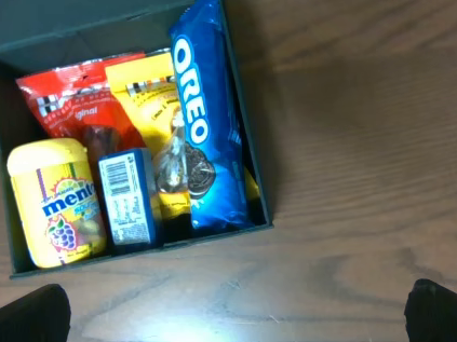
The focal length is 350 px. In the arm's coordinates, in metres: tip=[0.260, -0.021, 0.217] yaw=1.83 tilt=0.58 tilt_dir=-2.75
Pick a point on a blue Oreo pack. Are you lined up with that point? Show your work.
Blue Oreo pack: at (212, 127)
Going straight down, the gripper lands at: (257, 253)
Offset right in the picture ≈ -0.028 m
Offset up in the picture ≈ 0.092 m
Picture right, in the arm's axes = (cos(yaw), sin(yaw)) = (cos(1.83), sin(1.83)) = (-0.256, 0.967)
Picture up, in the arm's axes = (-sin(yaw), cos(yaw)) = (-0.967, -0.256)
Move = offset right × picture right + offset up × picture up = -0.028 × (-0.256, 0.967) + 0.092 × (-0.967, -0.256) = (-0.082, -0.051) m
New position = tip + move = (0.260, -0.021) + (-0.082, -0.051) = (0.178, -0.072) m
Length of the move = √((-0.082)² + (-0.051)²) = 0.097 m
Lined up (within 0.02 m)? 0.097 ≥ 0.02, so no
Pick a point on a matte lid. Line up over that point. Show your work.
Matte lid: at (39, 14)
Going straight down, the gripper lands at: (257, 253)
Offset right in the picture ≈ -0.171 m
Offset up in the picture ≈ 0.191 m
Picture right, in the arm's axes = (cos(yaw), sin(yaw)) = (cos(1.83), sin(1.83)) = (-0.256, 0.967)
Picture up, in the arm's axes = (-sin(yaw), cos(yaw)) = (-0.967, -0.256)
Move = offset right × picture right + offset up × picture up = -0.171 × (-0.256, 0.967) + 0.191 × (-0.967, -0.256) = (-0.141, -0.214) m
New position = tip + move = (0.260, -0.021) + (-0.141, -0.214) = (0.119, -0.235) m
Length of the move = √((-0.141)² + (-0.214)²) = 0.256 m
Lined up already (within 0.02 m)? 0.256 ≥ 0.02, so no
